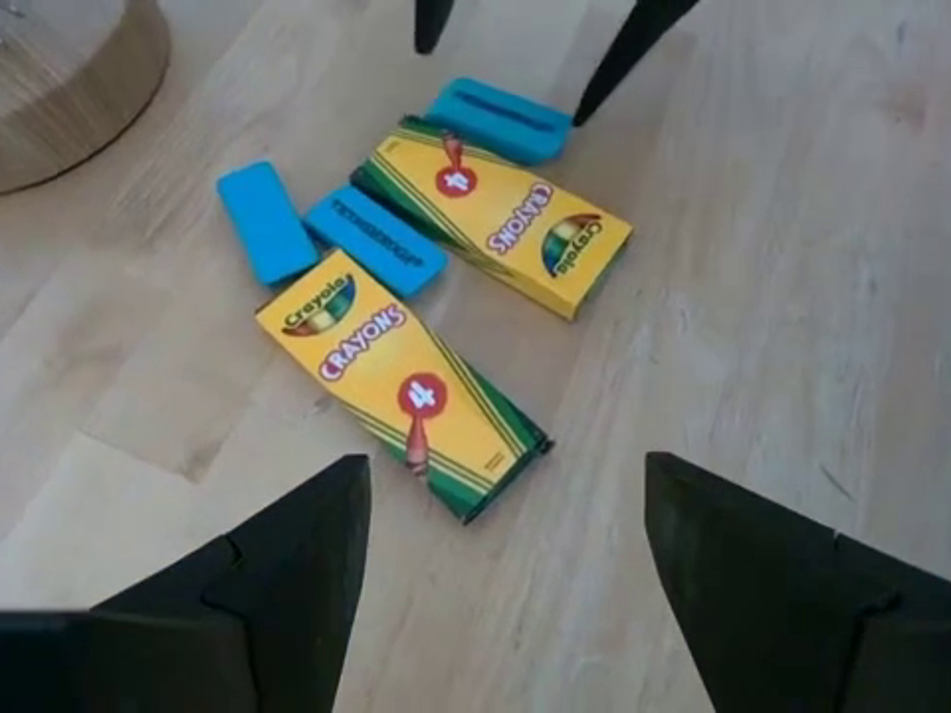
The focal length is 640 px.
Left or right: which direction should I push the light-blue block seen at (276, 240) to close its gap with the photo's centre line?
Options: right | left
right

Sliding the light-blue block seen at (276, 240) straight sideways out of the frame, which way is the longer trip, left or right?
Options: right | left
right

